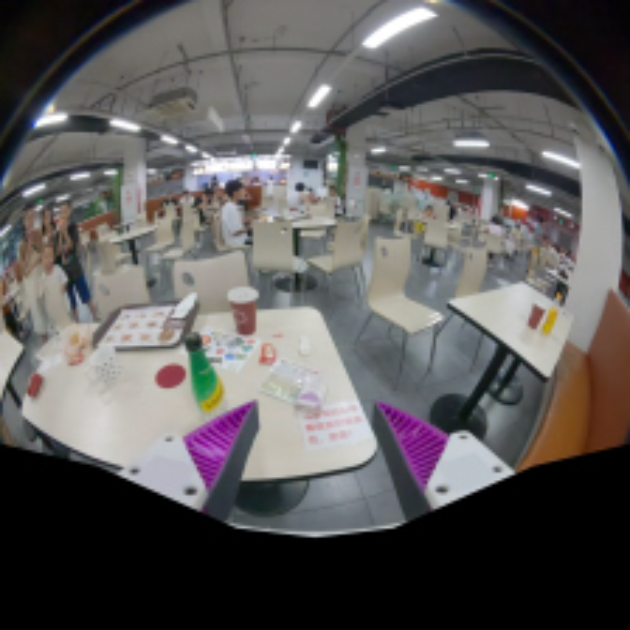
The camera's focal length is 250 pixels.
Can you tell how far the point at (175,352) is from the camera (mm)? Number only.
626
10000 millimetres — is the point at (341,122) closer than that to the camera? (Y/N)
Y
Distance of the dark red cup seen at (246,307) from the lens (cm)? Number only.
67.1
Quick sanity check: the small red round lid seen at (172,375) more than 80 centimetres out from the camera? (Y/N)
N
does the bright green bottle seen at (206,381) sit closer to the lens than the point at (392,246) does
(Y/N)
Y
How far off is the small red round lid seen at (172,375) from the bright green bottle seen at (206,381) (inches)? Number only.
7.6
